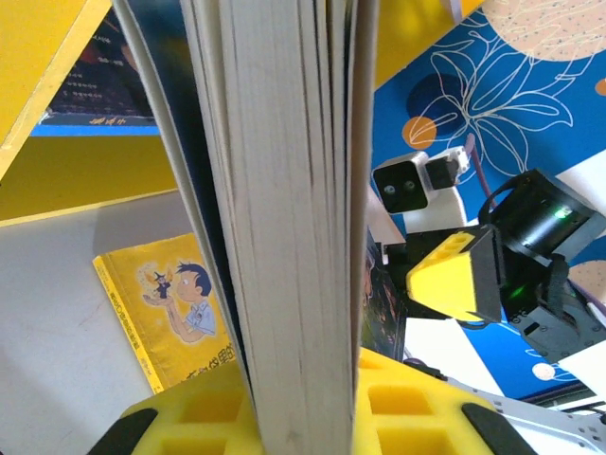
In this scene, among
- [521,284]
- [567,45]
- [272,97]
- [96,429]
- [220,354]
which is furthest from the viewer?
[567,45]

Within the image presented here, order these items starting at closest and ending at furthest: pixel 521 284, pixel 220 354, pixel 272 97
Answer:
pixel 272 97 → pixel 521 284 → pixel 220 354

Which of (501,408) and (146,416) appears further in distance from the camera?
(501,408)

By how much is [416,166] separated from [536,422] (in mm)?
349

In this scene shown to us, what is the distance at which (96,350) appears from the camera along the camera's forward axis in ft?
1.066

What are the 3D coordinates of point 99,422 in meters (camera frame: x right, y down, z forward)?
(-0.165, 0.158, 0.299)

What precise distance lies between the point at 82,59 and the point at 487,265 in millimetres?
292

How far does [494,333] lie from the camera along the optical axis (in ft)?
2.324

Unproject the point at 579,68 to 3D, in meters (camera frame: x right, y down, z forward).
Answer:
(0.429, -0.246, 0.573)

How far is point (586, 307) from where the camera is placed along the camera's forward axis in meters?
0.332

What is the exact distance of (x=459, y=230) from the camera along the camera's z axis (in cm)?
25.8

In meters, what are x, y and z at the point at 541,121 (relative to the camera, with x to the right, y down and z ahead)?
(0.392, -0.173, 0.608)

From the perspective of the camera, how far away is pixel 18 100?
0.211 m

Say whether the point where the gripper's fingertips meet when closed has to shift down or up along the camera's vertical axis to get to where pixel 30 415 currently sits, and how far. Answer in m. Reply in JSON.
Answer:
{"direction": "down", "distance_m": 0.103}

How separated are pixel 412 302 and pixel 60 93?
0.283 m

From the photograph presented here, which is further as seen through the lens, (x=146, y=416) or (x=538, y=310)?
(x=538, y=310)

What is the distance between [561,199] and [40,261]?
43.8cm

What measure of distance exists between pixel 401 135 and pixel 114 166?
1.644 feet

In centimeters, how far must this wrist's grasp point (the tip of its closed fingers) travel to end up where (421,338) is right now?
75.4

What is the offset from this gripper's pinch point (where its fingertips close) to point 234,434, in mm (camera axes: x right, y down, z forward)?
(-12, -3, -36)

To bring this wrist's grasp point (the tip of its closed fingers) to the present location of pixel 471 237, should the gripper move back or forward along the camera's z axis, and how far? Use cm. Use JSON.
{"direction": "forward", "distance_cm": 14.1}

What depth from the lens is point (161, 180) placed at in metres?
0.476

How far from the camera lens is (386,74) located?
59.5cm

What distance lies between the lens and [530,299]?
1.043 ft

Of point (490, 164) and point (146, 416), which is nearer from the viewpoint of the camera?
point (146, 416)

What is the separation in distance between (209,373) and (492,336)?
2.501 ft

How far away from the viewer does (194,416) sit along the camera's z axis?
2.55 inches
